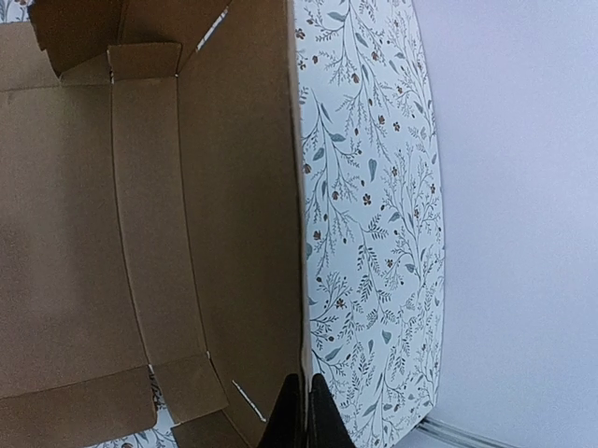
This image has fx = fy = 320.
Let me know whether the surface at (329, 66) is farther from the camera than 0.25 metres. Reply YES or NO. YES.
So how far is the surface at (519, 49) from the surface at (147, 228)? ~0.609 metres.
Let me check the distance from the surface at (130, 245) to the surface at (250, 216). ~0.146 metres.
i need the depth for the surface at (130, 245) ~0.232 metres.
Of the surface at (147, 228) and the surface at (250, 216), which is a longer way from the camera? The surface at (147, 228).
